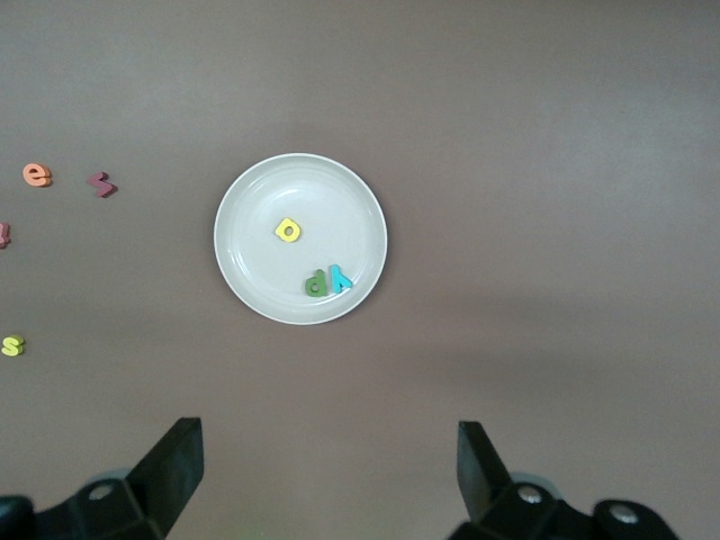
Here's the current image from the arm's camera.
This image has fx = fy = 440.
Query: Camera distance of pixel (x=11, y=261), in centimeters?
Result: approx. 52.7 cm
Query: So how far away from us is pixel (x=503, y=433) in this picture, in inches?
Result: approx. 22.7 in
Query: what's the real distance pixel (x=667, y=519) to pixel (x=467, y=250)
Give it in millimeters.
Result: approx. 474 mm
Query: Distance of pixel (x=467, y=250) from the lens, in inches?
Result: approx. 20.8 in
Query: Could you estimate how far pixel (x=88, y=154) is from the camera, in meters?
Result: approx. 0.502 m
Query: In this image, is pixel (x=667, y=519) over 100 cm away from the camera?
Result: no
